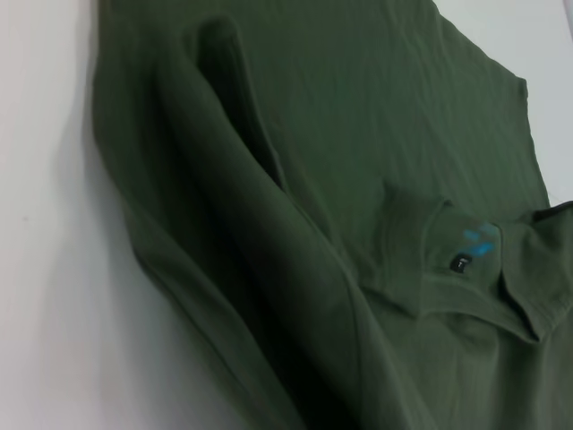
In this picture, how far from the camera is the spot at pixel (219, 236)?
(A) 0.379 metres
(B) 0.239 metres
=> (B) 0.239 metres
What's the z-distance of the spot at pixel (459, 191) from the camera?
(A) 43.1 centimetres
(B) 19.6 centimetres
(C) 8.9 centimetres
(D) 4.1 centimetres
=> (A) 43.1 centimetres
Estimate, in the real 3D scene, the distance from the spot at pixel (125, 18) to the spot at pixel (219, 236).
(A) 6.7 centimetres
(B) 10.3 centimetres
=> (B) 10.3 centimetres
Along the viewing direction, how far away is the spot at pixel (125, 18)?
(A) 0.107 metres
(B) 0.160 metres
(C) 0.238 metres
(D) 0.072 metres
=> (C) 0.238 metres
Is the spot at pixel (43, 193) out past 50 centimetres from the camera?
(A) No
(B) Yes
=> (A) No
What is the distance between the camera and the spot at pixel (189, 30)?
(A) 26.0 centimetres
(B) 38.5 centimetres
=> (A) 26.0 centimetres
